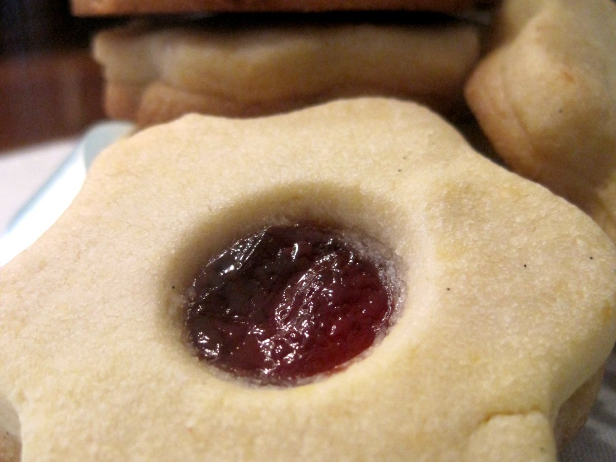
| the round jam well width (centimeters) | 2 |
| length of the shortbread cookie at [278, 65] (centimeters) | 5 |
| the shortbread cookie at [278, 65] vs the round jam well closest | round jam well |
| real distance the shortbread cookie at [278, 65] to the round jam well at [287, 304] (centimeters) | 3 |
